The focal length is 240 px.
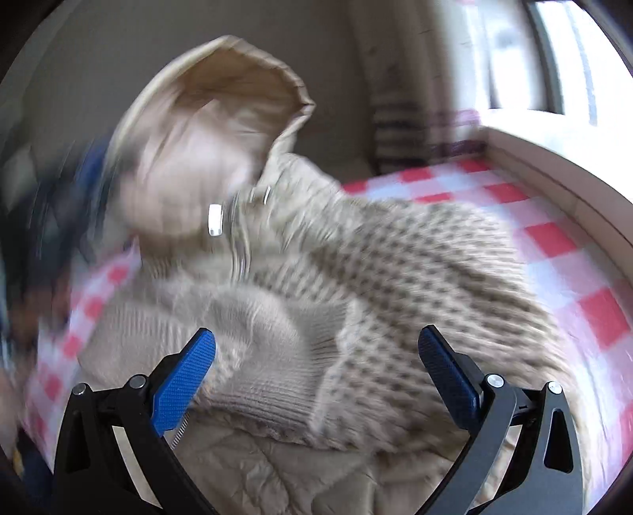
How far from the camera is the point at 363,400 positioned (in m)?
0.132

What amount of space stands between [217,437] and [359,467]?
11.0 cm

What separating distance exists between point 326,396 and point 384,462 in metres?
0.060

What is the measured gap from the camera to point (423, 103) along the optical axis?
13.25 inches

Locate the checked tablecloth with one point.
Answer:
[554, 242]

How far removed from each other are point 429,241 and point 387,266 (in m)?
0.035

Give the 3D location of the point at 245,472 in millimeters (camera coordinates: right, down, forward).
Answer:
(-48, 138, 116)

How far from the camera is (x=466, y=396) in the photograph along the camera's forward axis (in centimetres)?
6.1

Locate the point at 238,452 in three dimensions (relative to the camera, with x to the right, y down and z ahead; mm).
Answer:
(-55, 131, 130)

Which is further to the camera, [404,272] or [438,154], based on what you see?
[438,154]

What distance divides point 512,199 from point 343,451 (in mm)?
341

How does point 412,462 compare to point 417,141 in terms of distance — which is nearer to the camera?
point 412,462

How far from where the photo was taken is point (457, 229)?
0.158 metres

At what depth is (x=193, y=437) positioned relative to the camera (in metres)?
0.144

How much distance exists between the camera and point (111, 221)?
1.251 m

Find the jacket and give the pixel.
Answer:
(376, 277)

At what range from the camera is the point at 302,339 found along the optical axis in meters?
0.186

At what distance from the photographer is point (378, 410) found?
122 mm
